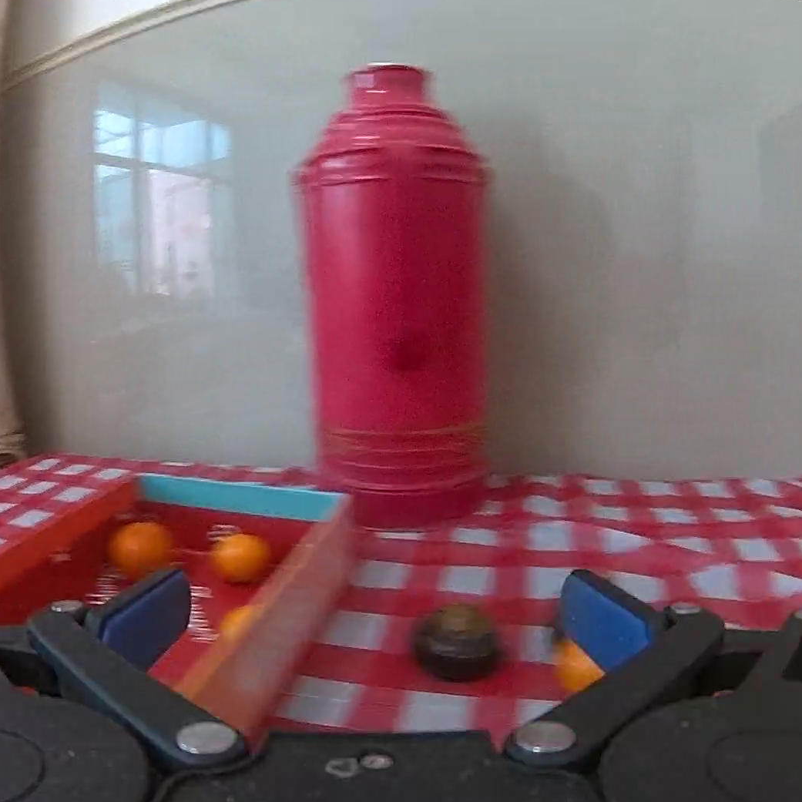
Operator: The dark fruit at (456, 642) less wide than 0.02 meters? (yes/no)
Robot: No.
